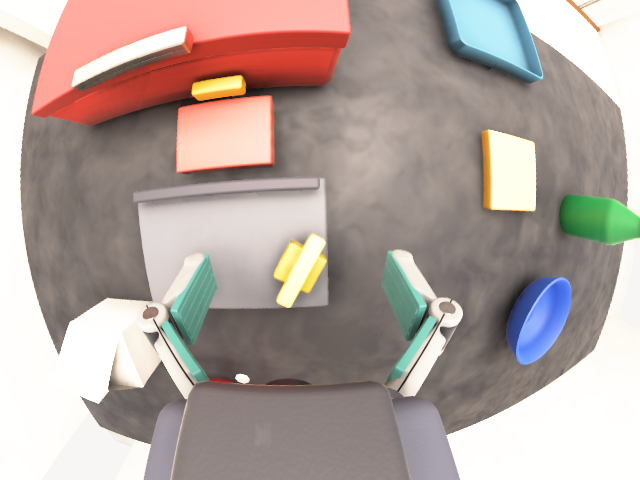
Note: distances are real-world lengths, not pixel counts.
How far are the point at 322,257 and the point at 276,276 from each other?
3.1cm

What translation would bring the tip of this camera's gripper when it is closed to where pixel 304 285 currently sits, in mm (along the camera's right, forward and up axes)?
(2, 22, -12)

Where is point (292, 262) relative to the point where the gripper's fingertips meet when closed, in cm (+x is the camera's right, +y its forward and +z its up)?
(-0.5, 1.8, 0.3)

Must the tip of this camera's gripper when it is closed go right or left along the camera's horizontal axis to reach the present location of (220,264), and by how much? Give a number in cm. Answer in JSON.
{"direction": "left", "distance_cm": 5.7}

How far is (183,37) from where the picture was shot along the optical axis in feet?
0.247

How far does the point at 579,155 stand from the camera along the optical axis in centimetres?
20.3

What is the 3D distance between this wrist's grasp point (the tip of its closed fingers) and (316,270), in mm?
23

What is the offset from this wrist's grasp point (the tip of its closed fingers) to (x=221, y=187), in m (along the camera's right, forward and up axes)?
(-0.048, 0.007, 0.048)

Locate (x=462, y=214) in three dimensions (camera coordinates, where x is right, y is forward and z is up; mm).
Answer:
(130, 201, 23)

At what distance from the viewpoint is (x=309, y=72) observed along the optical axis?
5.63 inches

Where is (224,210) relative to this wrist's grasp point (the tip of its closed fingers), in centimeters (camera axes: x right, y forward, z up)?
(-5.1, 2.1, 3.6)

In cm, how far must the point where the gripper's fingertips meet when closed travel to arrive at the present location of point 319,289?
4.3

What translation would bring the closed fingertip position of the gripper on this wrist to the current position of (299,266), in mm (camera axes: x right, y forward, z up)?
(0, 10, 1)

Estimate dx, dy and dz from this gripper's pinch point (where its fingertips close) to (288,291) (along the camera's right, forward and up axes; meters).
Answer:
(-0.007, 0.012, -0.014)

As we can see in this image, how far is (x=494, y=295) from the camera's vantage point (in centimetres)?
22.2

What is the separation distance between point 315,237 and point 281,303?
0.150 feet

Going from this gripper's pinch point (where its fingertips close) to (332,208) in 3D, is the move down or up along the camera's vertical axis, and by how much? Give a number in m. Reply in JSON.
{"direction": "up", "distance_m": 0.041}

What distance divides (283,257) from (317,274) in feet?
0.078

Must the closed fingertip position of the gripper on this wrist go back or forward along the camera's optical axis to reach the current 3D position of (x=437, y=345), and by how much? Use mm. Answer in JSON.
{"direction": "back", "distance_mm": 51}

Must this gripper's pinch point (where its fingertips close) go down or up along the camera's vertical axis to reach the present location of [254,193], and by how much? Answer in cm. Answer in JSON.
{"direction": "up", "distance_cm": 4.7}
